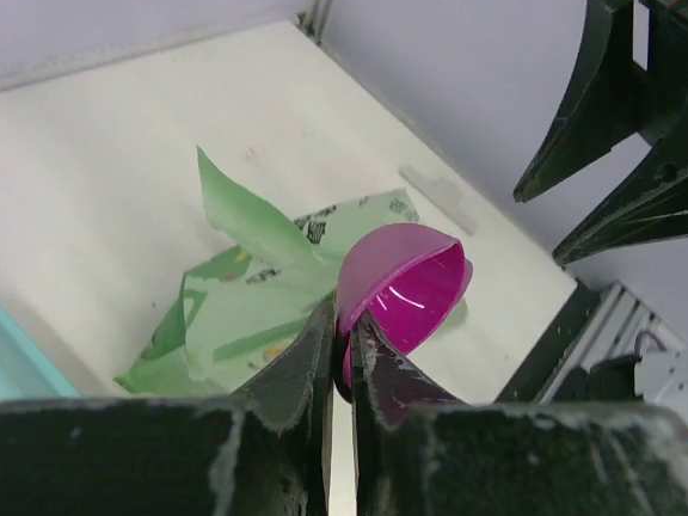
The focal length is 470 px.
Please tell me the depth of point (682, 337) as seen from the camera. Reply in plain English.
Point (682, 337) appears at a camera distance of 73.6cm.
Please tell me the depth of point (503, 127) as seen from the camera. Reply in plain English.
Point (503, 127) appears at a camera distance of 76.1cm.
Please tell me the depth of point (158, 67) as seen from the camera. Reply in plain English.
Point (158, 67) appears at a camera distance of 69.2cm.
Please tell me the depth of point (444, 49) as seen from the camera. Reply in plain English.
Point (444, 49) appears at a camera distance of 76.5cm.
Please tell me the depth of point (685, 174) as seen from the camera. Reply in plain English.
Point (685, 174) appears at a camera distance of 19.7cm.
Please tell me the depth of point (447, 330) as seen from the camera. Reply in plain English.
Point (447, 330) appears at a camera distance of 60.6cm.
